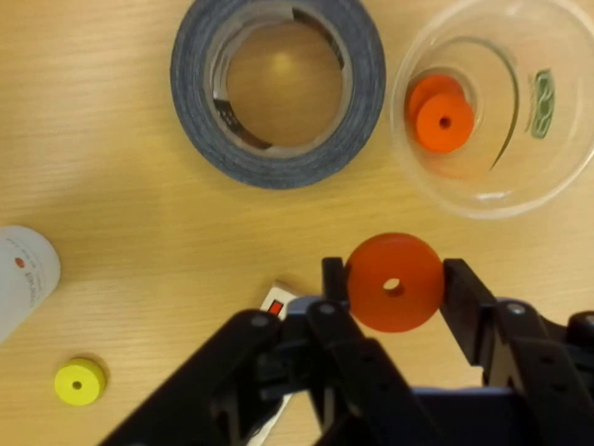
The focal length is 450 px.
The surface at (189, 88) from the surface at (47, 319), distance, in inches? 8.7 inches
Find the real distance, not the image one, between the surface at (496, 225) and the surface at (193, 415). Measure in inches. 11.1 inches
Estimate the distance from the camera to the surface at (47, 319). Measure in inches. 13.9 inches
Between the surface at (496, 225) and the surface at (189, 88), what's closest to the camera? the surface at (189, 88)
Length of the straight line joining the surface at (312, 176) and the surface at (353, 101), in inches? 1.9 inches
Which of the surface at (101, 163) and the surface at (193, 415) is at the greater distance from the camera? the surface at (101, 163)
